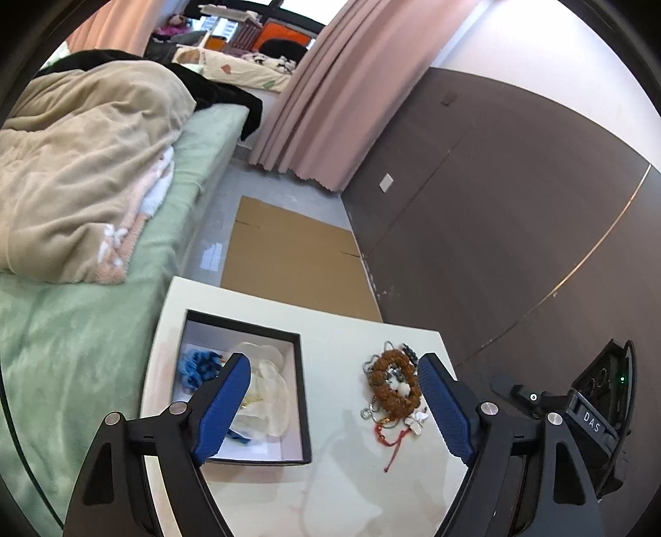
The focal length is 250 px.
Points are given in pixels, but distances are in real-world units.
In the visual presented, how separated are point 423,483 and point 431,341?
0.246 meters

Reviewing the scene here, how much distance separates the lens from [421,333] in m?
0.419

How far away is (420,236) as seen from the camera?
1017mm

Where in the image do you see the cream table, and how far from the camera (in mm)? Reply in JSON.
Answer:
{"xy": [355, 331], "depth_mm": 350}

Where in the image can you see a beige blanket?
(83, 165)

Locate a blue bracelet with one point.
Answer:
[194,370]

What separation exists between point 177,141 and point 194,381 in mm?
567

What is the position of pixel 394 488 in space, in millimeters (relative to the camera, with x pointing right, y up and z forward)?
(69, -225, 214)

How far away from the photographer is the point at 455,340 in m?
0.765

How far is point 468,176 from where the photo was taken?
825 millimetres

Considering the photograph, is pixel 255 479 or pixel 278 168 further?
pixel 278 168

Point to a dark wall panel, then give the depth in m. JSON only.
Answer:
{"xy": [496, 207], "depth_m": 0.706}

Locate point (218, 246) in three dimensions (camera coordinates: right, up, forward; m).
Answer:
(-0.445, 0.158, 0.915)

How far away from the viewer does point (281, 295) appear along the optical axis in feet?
3.017

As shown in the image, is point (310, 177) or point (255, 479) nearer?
point (255, 479)

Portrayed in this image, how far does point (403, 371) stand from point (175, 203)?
0.433m

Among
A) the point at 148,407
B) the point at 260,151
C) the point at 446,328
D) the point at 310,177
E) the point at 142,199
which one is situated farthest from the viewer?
the point at 310,177

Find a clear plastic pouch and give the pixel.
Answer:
(265, 388)

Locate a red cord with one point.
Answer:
[393, 438]

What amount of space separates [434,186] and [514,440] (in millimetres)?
1123

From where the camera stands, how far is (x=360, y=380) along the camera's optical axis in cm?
29.7

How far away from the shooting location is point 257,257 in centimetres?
98.2

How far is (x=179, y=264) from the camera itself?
13.43 inches
